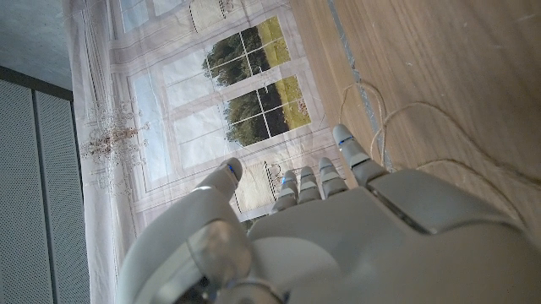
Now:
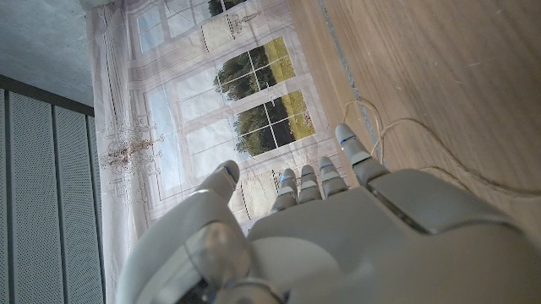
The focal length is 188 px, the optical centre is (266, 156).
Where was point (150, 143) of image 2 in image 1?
[135, 132]
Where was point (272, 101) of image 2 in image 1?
[265, 87]
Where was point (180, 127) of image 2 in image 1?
[166, 114]
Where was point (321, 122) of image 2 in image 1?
[317, 110]
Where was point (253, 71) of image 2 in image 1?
[245, 54]
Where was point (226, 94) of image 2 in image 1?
[216, 79]
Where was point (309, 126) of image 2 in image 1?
[304, 114]
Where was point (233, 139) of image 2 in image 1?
[224, 128]
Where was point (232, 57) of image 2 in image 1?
[223, 38]
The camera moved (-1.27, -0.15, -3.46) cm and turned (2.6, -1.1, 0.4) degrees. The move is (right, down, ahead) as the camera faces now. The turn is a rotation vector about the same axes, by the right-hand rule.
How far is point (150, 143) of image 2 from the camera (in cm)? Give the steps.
In image 1: (135, 132)
Lens distortion: small
With the camera's turn undone = (135, 132) rotated by (-2.6, 1.1, -0.4) degrees = (141, 142)
Shift in x = 141 - 150 = -9 px, too small to triangulate
Estimated depth: about 68.6 cm
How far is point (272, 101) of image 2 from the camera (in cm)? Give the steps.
In image 1: (265, 87)
Lens distortion: small, but non-square pixels can throw off triangulation
Estimated depth: about 62.0 cm
